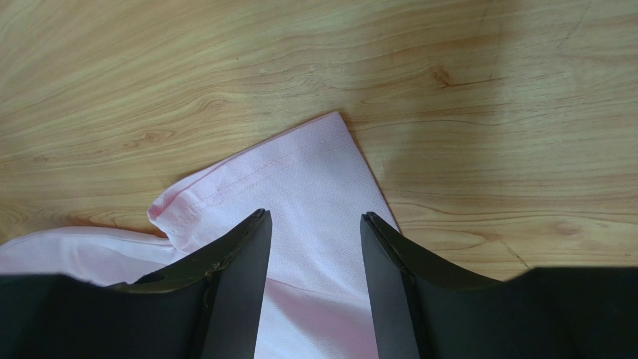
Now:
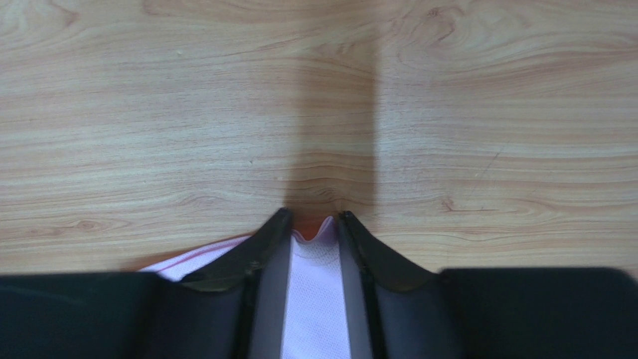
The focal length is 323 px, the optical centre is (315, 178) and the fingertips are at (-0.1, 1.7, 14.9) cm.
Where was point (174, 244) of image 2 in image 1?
[205, 149]
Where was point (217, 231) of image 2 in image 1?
[231, 134]
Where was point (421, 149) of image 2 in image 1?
[391, 9]
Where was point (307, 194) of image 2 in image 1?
[291, 86]
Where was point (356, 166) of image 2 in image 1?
[329, 45]
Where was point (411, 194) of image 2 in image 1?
[395, 70]
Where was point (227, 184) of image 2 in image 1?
[226, 86]
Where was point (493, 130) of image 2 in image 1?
out of view
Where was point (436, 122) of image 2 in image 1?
out of view
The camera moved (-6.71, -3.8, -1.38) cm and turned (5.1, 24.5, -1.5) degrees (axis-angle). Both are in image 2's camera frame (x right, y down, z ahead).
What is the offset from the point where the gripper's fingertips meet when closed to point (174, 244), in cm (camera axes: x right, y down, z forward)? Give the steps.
In image 1: (205, 149)
Lens distortion: small
Corrected for the turn = (205, 149) rotated by (-5.1, -24.5, 1.5) degrees = (13, 168)
Shift in x = 13 - 174 = -161 px
Pixels from centre = 13 - 315 = -302 px
Depth = (focal length · move right - pixels from centre · move ahead) / shift = (323 · (-6.71) - (-302) · (-1.38)) / (-161) = (-2167.33 - 416.76) / (-161) = -2584.09 / (-161) = 16.1 cm
Right of the camera = (x - centre x) · depth / focal length = (174 - 315) · 16.1 / 323 = -7.0 cm
Down from the camera = (y - centre y) · depth / focal length = (244 - 178) · 16.1 / 323 = 3.3 cm
Offset = (right, down, depth) - fingertips = (-7.0, 3.3, 16.1) - (-0.1, 1.7, 14.9) = (-6.9, 1.6, 1.2) cm
If I closed now, would that point be between the fingertips? no
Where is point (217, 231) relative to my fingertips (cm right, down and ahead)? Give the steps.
In image 1: (231, 134)
Lens distortion: small
Corrected for the turn = (231, 134) rotated by (-5.1, -24.5, 1.5) degrees = (56, 152)
Shift in x = 56 - 217 = -161 px
Pixels from centre = 56 - 315 = -259 px
Depth = (focal length · move right - pixels from centre · move ahead) / shift = (323 · (-6.71) - (-259) · (-1.38)) / (-161) = (-2167.33 - 357.42) / (-161) = -2524.75 / (-161) = 15.7 cm
Right of the camera = (x - centre x) · depth / focal length = (217 - 315) · 15.7 / 323 = -4.8 cm
Down from the camera = (y - centre y) · depth / focal length = (231 - 178) · 15.7 / 323 = 2.6 cm
Offset = (right, down, depth) - fingertips = (-4.8, 2.6, 15.7) - (-0.1, 1.7, 14.9) = (-4.7, 0.9, 0.8) cm
If I closed now, would that point be between the fingertips? maybe
